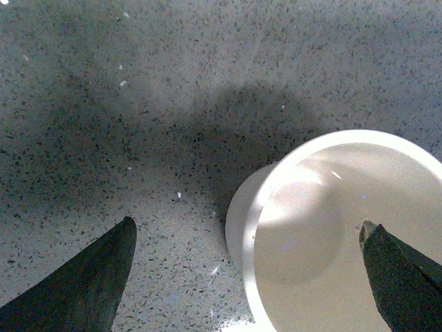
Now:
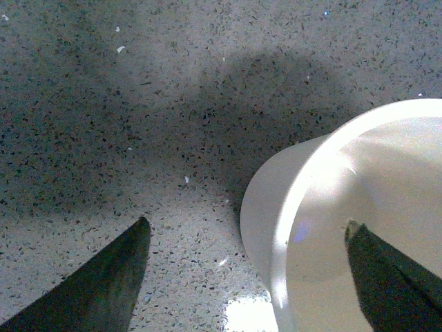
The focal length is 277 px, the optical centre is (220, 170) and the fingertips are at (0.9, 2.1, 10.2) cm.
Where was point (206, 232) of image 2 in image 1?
[196, 240]
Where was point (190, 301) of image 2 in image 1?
[181, 304]
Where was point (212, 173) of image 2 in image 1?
[201, 189]
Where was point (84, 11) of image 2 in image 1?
[93, 52]
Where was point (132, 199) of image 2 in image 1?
[131, 212]
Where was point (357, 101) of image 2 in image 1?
[325, 126]
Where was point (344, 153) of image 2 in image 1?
[314, 170]
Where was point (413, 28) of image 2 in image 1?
[369, 66]
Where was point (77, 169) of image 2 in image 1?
[83, 186]
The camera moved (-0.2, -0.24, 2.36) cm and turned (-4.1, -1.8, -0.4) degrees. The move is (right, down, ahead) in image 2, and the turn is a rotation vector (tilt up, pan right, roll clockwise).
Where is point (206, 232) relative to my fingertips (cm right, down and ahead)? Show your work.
In image 1: (196, 240)
Lens distortion: small
Corrected for the turn = (196, 240) rotated by (4.1, 1.8, 0.4) degrees = (205, 219)
Disparity in y = 219 - 232 = -13 px
Pixels from centre = 219 - 170 = 49 px
Depth = (focal length * move down - pixels from centre * move ahead) / disparity = (277 * (-0.24) - 49 * 2.36) / (-13) = (-66.48 - 115.64) / (-13) = -182.12 / (-13) = 14.0 cm
Right of the camera = (x - centre x) * depth / focal length = (206 - 220) * 14.0 / 277 = -0.7 cm
Down from the camera = (y - centre y) * depth / focal length = (232 - 170) * 14.0 / 277 = 3.1 cm
From the fingertips = (right, down, depth) - fingertips = (-0.7, 3.1, 14.0) - (0.9, 2.1, 10.2) = (-1.6, 1.0, 3.8) cm
Between the fingers? no
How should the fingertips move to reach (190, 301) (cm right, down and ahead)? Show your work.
In image 1: (181, 304)
Lens distortion: small
Corrected for the turn = (181, 304) rotated by (4.1, 1.8, 0.4) degrees = (190, 280)
Disparity in y = 280 - 301 = -21 px
Pixels from centre = 280 - 170 = 110 px
Depth = (focal length * move down - pixels from centre * move ahead) / disparity = (277 * (-0.24) - 110 * 2.36) / (-21) = (-66.48 - 259.6) / (-21) = -326.08 / (-21) = 15.5 cm
Right of the camera = (x - centre x) * depth / focal length = (190 - 220) * 15.5 / 277 = -1.7 cm
Down from the camera = (y - centre y) * depth / focal length = (301 - 170) * 15.5 / 277 = 7.3 cm
From the fingertips = (right, down, depth) - fingertips = (-1.7, 7.3, 15.5) - (0.9, 2.1, 10.2) = (-2.6, 5.2, 5.3) cm
Between the fingers? no
